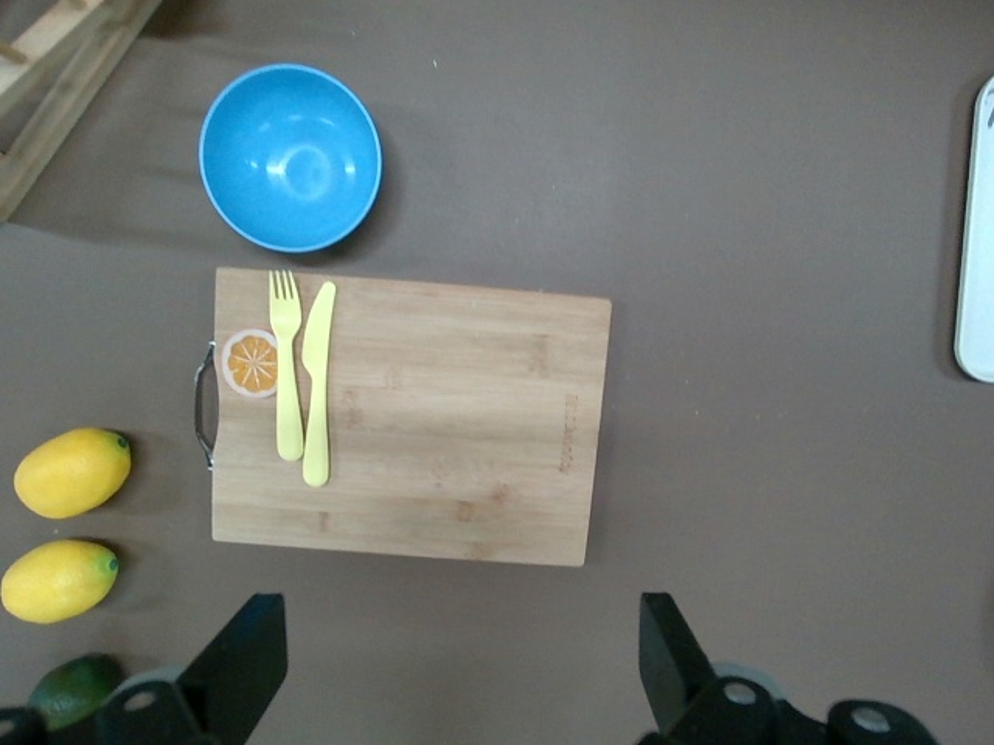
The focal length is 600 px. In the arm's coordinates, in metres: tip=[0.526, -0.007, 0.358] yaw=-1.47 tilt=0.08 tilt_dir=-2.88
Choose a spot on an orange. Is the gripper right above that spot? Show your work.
Orange: pixel (250, 349)
Spot straight below the gripper: (484, 385)
Offset right in the picture: about -0.192 m
Offset up in the picture: about 0.036 m
Picture right, in the arm's axes = (cos(yaw), sin(yaw)) = (cos(-1.47), sin(-1.47)) = (0.101, -0.995)
Picture up, in the arm's axes = (-sin(yaw), cos(yaw)) = (0.995, 0.101)
Move = offset right * picture right + offset up * picture up = -0.192 * (0.101, -0.995) + 0.036 * (0.995, 0.101) = (0.016, 0.195) m
Target = tip + move = (0.526, -0.007) + (0.016, 0.195) = (0.542, 0.188) m
Distance to move = sqrt(0.016^2 + 0.195^2) = 0.196 m
Lined up (within 0.02 m)? 0.196 >= 0.02, so no
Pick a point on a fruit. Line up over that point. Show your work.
Fruit: pixel (73, 472)
Spot straight below the gripper: (484, 385)
Offset right in the picture: about -0.322 m
Offset up in the picture: about -0.053 m
Picture right, in the arm's axes = (cos(yaw), sin(yaw)) = (cos(-1.47), sin(-1.47)) = (0.101, -0.995)
Picture up, in the arm's axes = (-sin(yaw), cos(yaw)) = (0.995, 0.101)
Move = offset right * picture right + offset up * picture up = -0.322 * (0.101, -0.995) + (-0.053) * (0.995, 0.101) = (-0.085, 0.315) m
Target = tip + move = (0.526, -0.007) + (-0.085, 0.315) = (0.441, 0.308) m
Distance to move = sqrt((-0.085)^2 + 0.315^2) = 0.326 m
Already lined up (within 0.02 m)? 0.326 >= 0.02, so no
